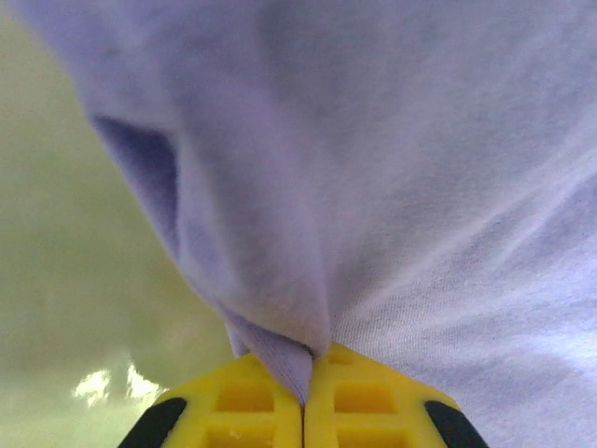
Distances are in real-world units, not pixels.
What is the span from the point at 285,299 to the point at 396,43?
0.059 m

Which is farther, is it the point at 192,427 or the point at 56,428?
the point at 56,428

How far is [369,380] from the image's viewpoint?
71 mm

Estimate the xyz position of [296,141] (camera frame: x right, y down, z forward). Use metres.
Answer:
(0.000, -0.017, 0.076)

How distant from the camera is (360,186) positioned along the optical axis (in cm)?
8.4

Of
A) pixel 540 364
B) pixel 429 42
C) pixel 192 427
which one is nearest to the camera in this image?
pixel 192 427

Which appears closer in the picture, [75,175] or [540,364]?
[75,175]

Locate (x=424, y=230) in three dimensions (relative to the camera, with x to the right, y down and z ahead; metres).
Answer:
(0.031, 0.002, 0.091)

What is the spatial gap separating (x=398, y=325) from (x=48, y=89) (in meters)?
0.093

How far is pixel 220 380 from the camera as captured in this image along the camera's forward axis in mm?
71

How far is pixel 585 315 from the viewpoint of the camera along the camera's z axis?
0.112 metres

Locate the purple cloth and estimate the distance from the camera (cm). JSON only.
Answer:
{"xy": [289, 359], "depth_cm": 7.9}

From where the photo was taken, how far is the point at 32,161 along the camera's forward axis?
0.063m

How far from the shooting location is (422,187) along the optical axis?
0.289 feet

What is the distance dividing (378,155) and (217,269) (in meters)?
0.044

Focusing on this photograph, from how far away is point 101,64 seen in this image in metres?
0.062

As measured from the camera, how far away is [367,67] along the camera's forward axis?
0.249 ft

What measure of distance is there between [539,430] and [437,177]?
10.6cm
